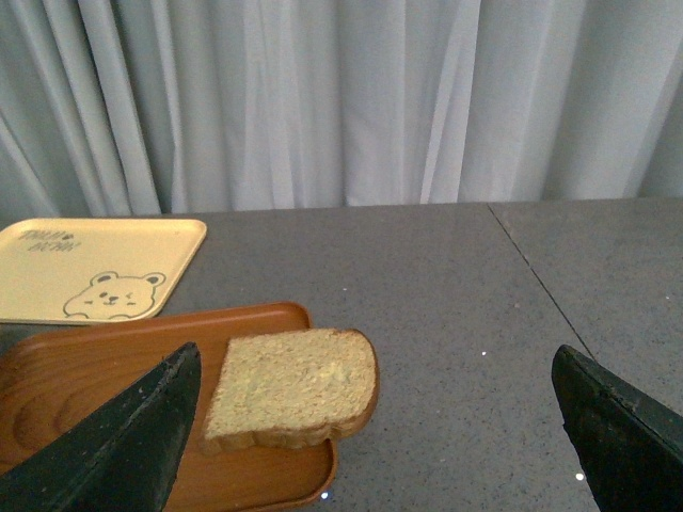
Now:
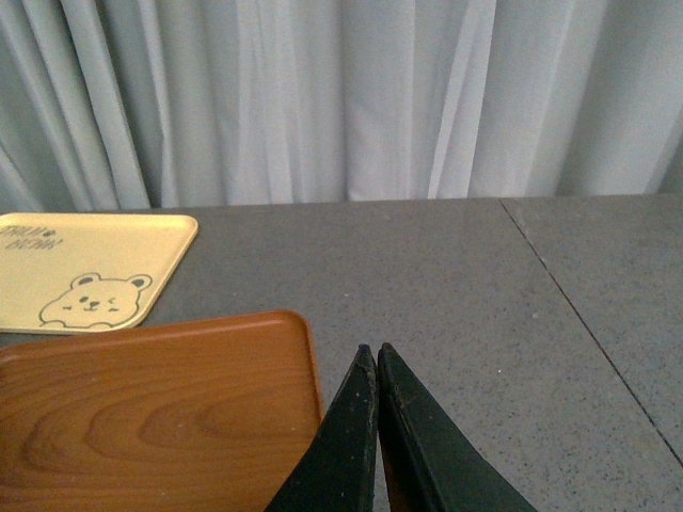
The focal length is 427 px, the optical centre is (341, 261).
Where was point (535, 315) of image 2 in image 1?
[517, 305]
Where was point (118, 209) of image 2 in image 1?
[131, 214]
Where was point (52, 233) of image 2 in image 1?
[71, 236]
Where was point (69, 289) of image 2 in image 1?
[90, 286]
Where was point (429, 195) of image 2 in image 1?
[421, 200]
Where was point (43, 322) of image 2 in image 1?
[67, 315]
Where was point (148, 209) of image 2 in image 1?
[160, 214]
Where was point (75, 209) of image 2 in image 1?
[90, 215]
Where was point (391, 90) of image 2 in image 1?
[384, 103]
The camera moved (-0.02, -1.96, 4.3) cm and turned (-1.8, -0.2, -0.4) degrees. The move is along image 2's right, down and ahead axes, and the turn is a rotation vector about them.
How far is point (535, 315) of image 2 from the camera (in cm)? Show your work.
Match in image 1: (517, 305)
Lens distortion: small
Corrected for the turn = (517, 305) rotated by (1.8, 0.2, 0.4) degrees = (518, 293)
Parallax in y = 293 − 315 = -22 px
Pixels from centre = 293 − 261 = 32 px
Depth = (focal length × move down − pixels from centre × move ahead) ÷ parallax = (427 × (-1.96) − 32 × 4.3) ÷ (-22) = (-836.92 − 137.6) ÷ (-22) = -974.52 ÷ (-22) = 44.3 cm
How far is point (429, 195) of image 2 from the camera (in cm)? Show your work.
Match in image 1: (421, 200)
Lens distortion: small
Corrected for the turn = (421, 200) rotated by (1.8, 0.2, 0.4) degrees = (423, 187)
Parallax in y = 187 − 195 = -8 px, too small to triangulate
Depth by eye ≈ 64.4 cm
